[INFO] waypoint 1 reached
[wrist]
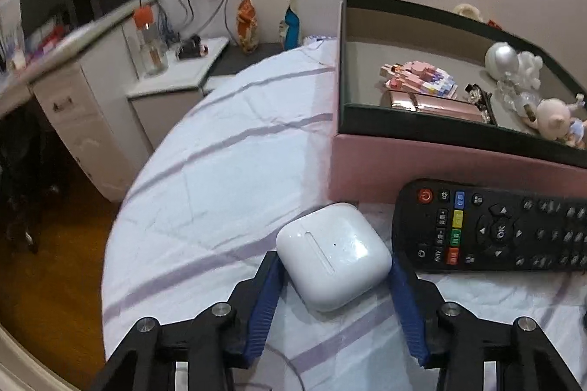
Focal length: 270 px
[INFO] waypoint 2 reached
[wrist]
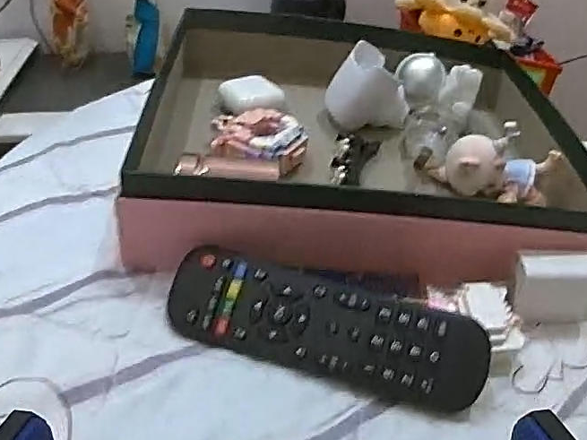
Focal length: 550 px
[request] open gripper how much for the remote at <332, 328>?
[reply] Edge to edge, the remote at <332, 328> spans 1.9 inches.
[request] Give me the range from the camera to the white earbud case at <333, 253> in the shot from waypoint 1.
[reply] The white earbud case at <333, 253> in the shot from waypoint 1 is at a depth of 4.1 inches.
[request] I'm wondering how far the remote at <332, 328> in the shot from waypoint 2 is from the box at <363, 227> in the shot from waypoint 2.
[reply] The segment joining the box at <363, 227> in the shot from waypoint 2 and the remote at <332, 328> in the shot from waypoint 2 has a length of 2.1 inches.
